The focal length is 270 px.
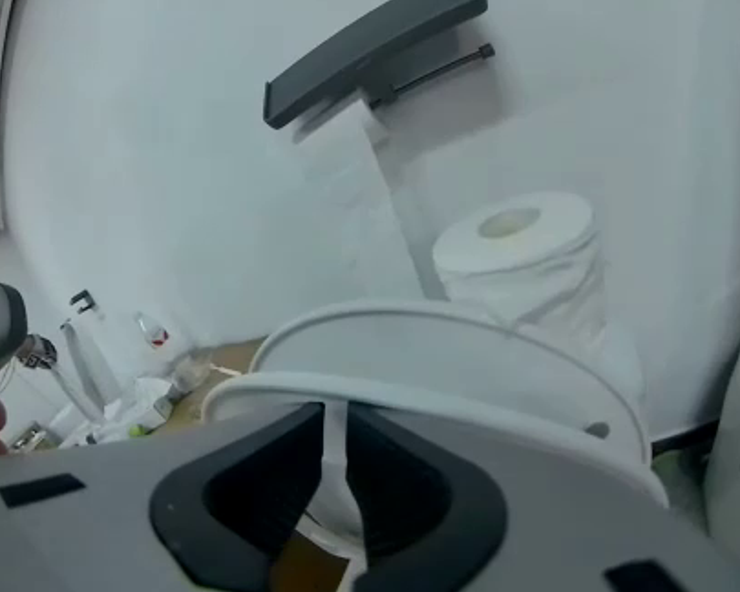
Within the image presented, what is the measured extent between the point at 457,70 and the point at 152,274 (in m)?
0.917

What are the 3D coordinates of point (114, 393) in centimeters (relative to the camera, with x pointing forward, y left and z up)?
(74.7, 91.7, -38.8)

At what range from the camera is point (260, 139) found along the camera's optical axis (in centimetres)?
38.9

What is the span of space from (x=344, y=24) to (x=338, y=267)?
377 mm

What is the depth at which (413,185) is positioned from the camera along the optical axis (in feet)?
1.220

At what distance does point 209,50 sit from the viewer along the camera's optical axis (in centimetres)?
31.7

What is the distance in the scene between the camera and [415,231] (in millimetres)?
406

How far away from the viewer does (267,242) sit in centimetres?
49.3

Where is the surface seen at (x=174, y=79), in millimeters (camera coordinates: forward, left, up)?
(358, 374, 416)

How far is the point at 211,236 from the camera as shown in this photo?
53.4cm

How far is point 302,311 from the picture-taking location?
55.7 centimetres

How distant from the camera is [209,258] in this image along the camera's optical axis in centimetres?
57.0

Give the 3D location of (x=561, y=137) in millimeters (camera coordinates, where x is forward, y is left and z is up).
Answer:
(282, -249, 192)

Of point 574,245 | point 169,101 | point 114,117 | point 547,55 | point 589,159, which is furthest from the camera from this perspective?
point 114,117

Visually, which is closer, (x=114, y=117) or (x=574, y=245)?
(x=574, y=245)

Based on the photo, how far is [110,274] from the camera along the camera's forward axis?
82.8cm

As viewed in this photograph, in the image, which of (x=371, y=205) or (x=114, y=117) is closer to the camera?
(x=371, y=205)

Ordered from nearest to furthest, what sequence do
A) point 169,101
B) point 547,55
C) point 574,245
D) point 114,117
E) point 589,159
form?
point 574,245
point 547,55
point 589,159
point 169,101
point 114,117

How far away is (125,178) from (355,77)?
2.339ft

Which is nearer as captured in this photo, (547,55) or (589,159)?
(547,55)

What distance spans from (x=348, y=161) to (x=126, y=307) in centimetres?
116.3

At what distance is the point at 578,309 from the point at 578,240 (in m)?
0.035

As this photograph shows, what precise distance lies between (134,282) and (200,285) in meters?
0.404
